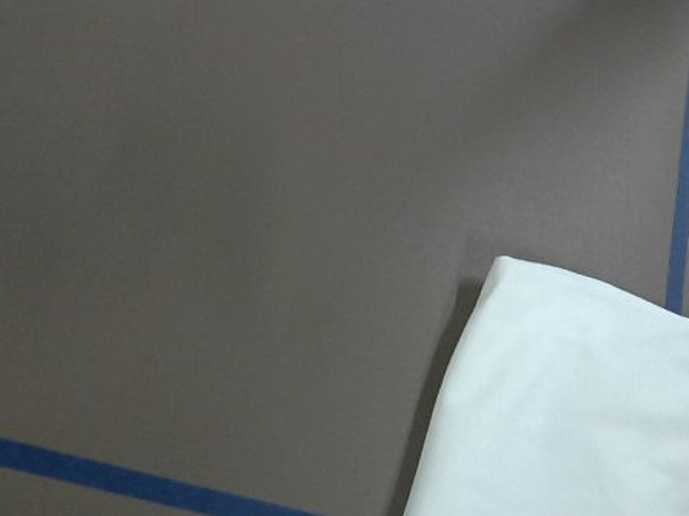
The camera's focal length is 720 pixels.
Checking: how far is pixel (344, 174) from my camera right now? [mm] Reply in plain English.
The picture puts pixel (344, 174) at a depth of 338 millimetres.
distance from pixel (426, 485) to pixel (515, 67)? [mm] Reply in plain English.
Going straight from pixel (426, 485) to pixel (515, 67) covers 219 millimetres.
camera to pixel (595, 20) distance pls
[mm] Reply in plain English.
From the lens, pixel (595, 20) is about 396 millimetres away.
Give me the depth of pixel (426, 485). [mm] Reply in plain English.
The camera sees pixel (426, 485) at a depth of 304 millimetres.
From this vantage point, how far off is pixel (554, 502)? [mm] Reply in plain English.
Pixel (554, 502) is at a depth of 313 millimetres.
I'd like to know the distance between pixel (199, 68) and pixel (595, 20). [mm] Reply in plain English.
The Euclidean distance from pixel (199, 68) to pixel (595, 20) measures 222 millimetres.
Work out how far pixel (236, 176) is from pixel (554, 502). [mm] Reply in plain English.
The real-world distance between pixel (236, 176) and pixel (554, 502) is approximately 203 millimetres.
